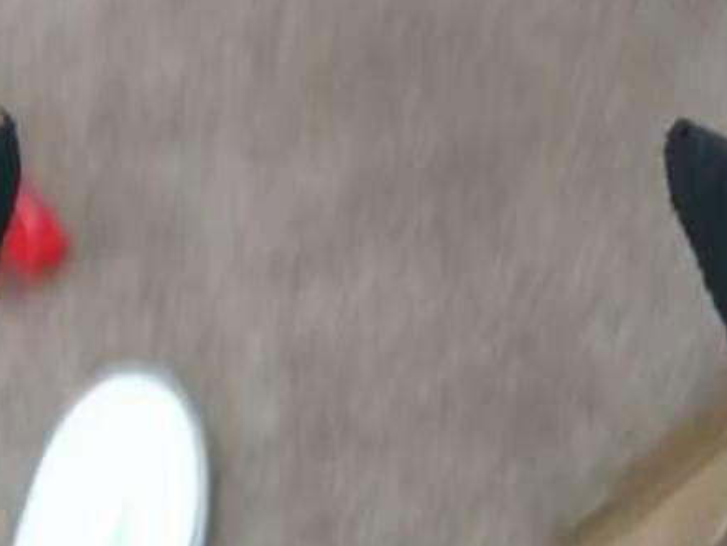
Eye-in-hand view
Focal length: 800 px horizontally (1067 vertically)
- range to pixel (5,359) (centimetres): 51.4
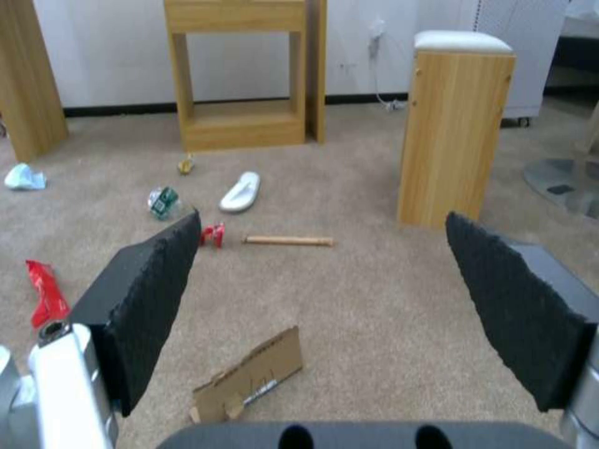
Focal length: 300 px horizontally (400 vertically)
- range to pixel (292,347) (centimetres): 56.0
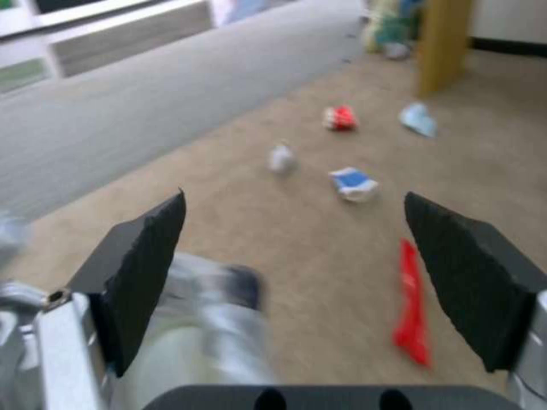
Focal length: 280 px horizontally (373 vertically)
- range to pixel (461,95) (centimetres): 118.8
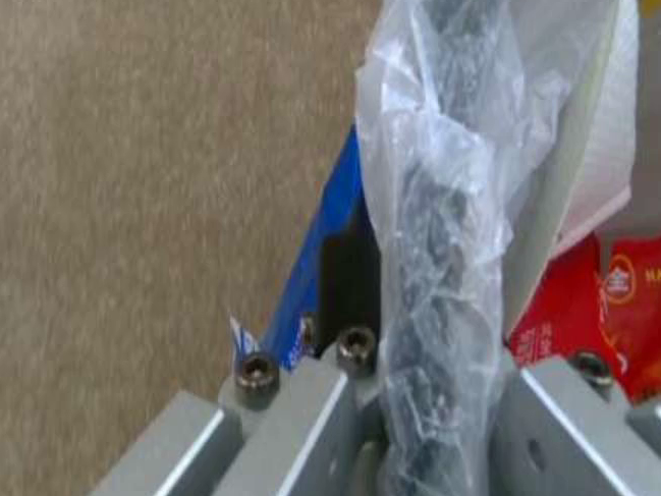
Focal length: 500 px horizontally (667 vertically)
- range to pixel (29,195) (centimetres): 38.4
